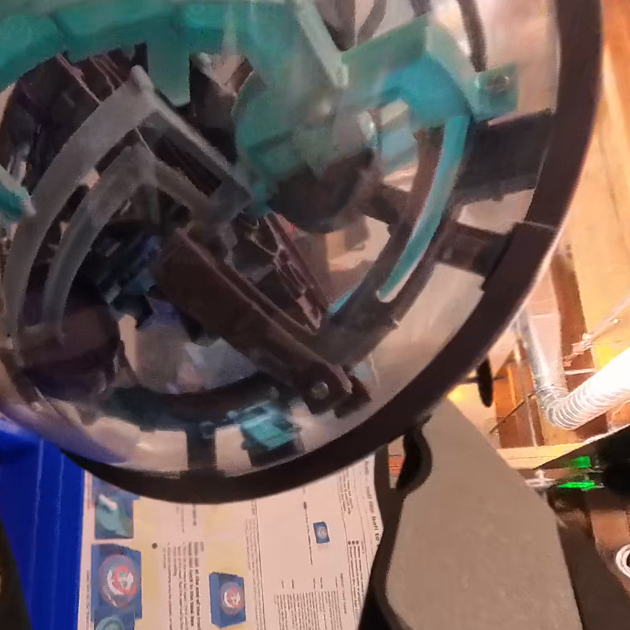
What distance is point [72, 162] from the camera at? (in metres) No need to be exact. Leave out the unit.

0.08

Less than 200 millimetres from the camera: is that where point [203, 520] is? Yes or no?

no

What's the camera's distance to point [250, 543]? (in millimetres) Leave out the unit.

580

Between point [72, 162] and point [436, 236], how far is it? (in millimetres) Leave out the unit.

59

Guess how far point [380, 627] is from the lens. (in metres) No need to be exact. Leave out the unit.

0.07

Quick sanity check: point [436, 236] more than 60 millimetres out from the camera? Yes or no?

yes

